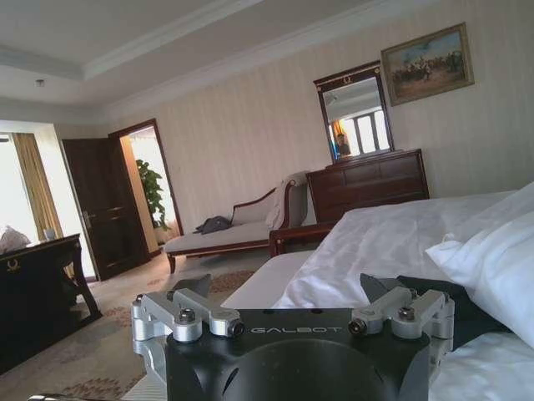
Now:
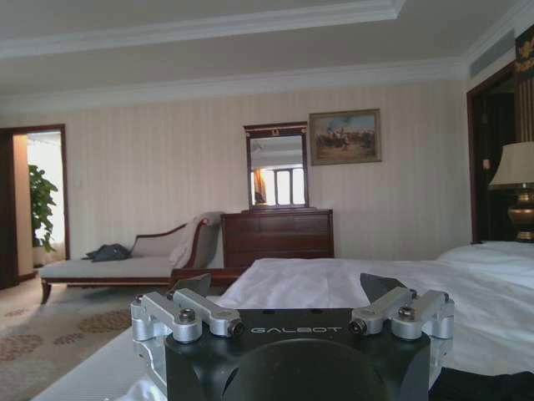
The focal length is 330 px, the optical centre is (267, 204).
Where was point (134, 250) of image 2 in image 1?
[234, 219]
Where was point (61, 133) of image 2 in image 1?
[154, 126]
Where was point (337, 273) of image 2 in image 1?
[428, 213]
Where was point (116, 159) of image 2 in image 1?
[203, 140]
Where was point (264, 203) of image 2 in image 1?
[348, 154]
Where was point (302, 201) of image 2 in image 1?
[387, 145]
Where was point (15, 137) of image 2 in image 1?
[121, 139]
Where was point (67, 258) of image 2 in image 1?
[181, 234]
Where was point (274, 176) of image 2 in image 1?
[355, 124]
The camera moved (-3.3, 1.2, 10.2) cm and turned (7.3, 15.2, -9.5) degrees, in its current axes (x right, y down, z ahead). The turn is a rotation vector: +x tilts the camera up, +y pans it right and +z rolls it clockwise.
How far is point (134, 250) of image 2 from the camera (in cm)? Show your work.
In image 1: (234, 219)
Lens distortion: small
Without the rotation = (234, 219) rotated by (-7.3, -15.2, 9.5) degrees = (134, 250)
Disparity in x = 134 - 134 = 0 px, too small to triangulate
Depth by eye: about 394.0 cm
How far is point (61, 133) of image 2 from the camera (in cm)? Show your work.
In image 1: (154, 126)
Lens distortion: small
Without the rotation = (154, 126) rotated by (-7.3, -15.2, 9.5) degrees = (62, 135)
Disparity in y = 135 - 133 = 2 px, too small to triangulate
Depth by eye: about 411.7 cm
